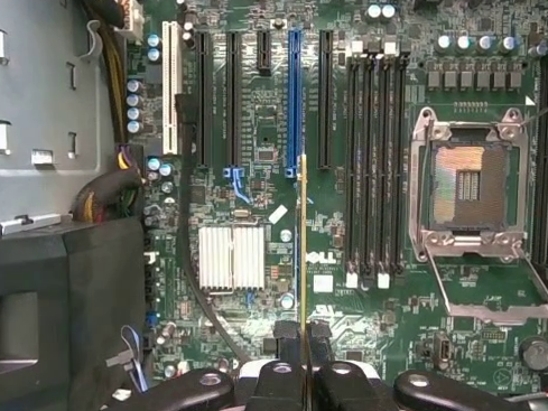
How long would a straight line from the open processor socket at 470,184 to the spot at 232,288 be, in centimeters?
About 17.5 cm.

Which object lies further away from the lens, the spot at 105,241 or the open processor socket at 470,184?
The open processor socket at 470,184.

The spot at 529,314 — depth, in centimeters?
About 24.0 cm.

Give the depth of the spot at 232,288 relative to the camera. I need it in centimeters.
About 30.5 cm.

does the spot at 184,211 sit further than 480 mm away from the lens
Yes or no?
No.

